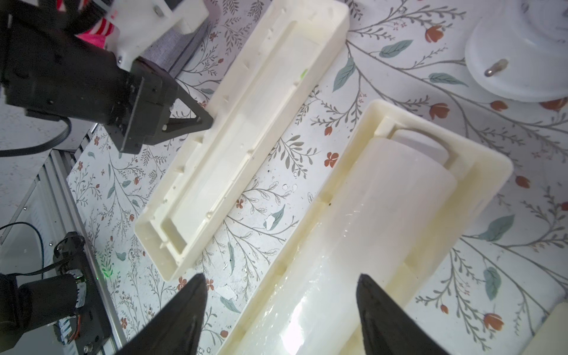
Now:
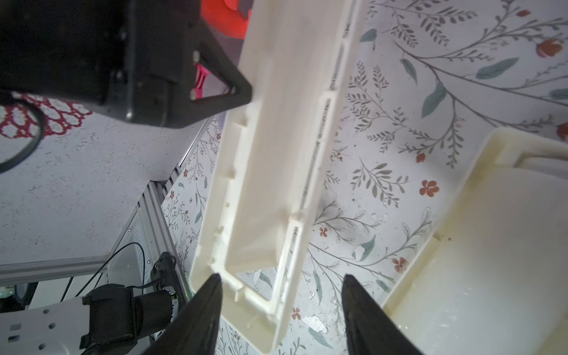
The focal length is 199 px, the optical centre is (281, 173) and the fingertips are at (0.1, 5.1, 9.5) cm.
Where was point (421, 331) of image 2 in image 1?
[296, 287]
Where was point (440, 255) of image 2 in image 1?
[321, 218]
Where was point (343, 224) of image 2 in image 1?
[258, 195]
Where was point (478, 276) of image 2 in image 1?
[348, 235]
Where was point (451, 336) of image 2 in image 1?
[315, 290]
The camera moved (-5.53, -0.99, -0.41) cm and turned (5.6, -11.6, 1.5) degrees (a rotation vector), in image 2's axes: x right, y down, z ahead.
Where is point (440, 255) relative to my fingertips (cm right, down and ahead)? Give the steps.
In image 1: (321, 218)
Lens distortion: small
Corrected for the turn = (321, 218) rotated by (-5.6, 11.6, -1.5) degrees = (369, 241)
Shift in x = 369 - 440 = -71 px
Pixels from centre = 369 - 281 = 88 px
Depth = (focal length * move right - pixels from centre * move ahead) / shift = (199 * (-5.53) - 88 * (-0.41)) / (-71) = (-1100.47 - (-36.08)) / (-71) = -1064.39 / (-71) = 15.0 cm
Right of the camera ≈ 12.1 cm
Down from the camera ≈ 5.7 cm
Offset = (right, down, depth) - fingertips = (12.1, 5.7, 15.0) - (0.1, 5.1, 9.5) = (12.0, 0.6, 5.5) cm
Between the fingers? no
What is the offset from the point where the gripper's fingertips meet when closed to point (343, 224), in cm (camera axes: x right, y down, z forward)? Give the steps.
In image 1: (258, 195)
Lens distortion: small
Corrected for the turn = (258, 195) rotated by (-5.6, 11.6, -1.5) degrees = (299, 215)
Shift in x = 299 - 343 = -44 px
Pixels from centre = 299 - 281 = 18 px
Depth = (focal length * move right - pixels from centre * move ahead) / shift = (199 * (-5.53) - 18 * (-0.41)) / (-44) = (-1100.47 - (-7.38)) / (-44) = -1093.09 / (-44) = 24.8 cm
Right of the camera ≈ 7.8 cm
Down from the camera ≈ 5.9 cm
Offset = (right, down, depth) - fingertips = (7.8, 5.9, 24.8) - (0.1, 5.1, 9.5) = (7.7, 0.8, 15.3) cm
Between the fingers? no
